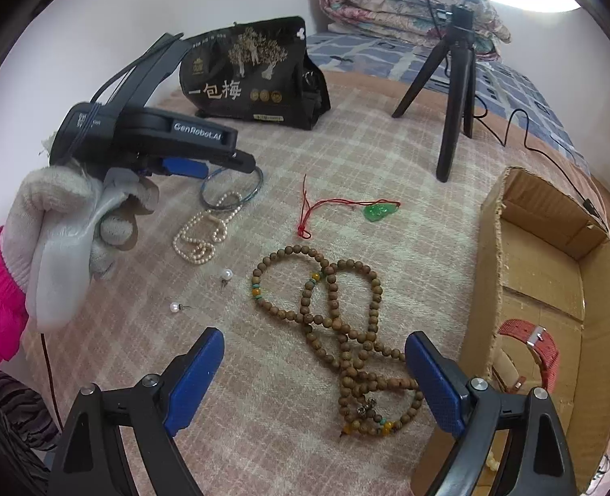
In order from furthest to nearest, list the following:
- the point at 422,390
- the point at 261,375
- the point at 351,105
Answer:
the point at 351,105
the point at 261,375
the point at 422,390

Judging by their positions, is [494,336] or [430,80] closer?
[494,336]

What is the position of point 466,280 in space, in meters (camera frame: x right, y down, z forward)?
(0.132, 0.025, 0.169)

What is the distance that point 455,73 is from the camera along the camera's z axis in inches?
6.67

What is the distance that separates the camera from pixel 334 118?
0.992 ft

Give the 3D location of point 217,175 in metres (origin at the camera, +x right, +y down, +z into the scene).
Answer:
(-0.099, -0.083, 0.263)

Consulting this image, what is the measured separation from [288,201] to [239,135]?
0.15 meters

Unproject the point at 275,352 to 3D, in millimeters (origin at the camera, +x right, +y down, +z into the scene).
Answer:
(-21, 72, 160)

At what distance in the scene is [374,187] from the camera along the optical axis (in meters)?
0.23

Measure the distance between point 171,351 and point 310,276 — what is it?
0.13 meters

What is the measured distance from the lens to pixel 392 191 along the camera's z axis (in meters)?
0.22

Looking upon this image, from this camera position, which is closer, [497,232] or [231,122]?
[497,232]

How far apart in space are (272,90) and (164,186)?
178 millimetres

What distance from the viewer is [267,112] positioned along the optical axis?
28.8 centimetres

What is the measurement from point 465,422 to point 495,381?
0.12 metres

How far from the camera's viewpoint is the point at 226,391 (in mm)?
147

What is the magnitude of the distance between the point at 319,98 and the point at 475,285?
280 millimetres

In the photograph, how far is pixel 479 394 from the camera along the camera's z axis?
0.185ft

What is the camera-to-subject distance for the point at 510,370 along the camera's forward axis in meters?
0.12

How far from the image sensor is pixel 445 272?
0.17 m

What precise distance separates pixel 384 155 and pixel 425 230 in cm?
10.6

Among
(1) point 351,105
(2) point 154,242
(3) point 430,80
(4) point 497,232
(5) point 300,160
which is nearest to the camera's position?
(4) point 497,232
